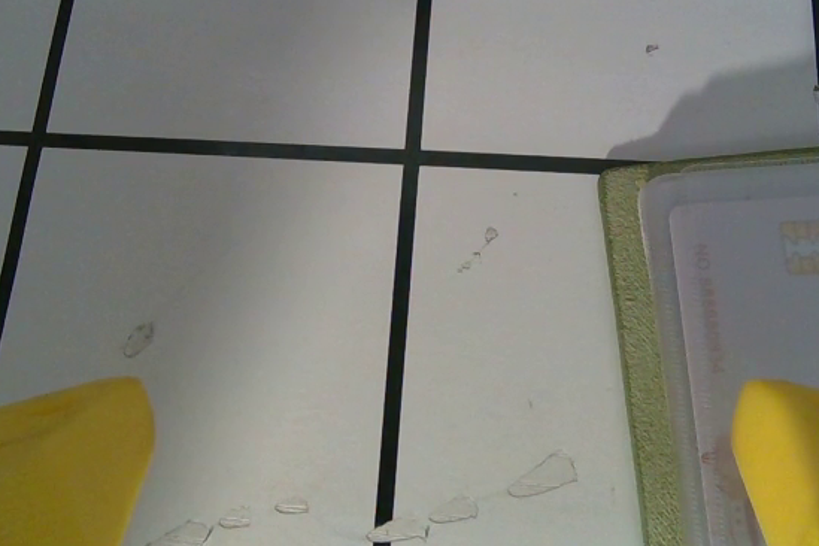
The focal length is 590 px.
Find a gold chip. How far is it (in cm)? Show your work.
Pixel: (803, 249)
Edge pixels: (805, 221), (805, 273)
Size in the image = 273 − 221 = 52 px
True size ≈ 1.2 cm
Depth = focal length × true size / size in the image = 590 × 1.2 / 52 = 13.6 cm
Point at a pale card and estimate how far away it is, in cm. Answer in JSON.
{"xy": [792, 325], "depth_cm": 13.1}
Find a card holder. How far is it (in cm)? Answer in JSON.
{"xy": [624, 325], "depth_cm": 13.3}
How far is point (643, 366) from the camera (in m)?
0.131
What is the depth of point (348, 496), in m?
0.130
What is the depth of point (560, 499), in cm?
12.7
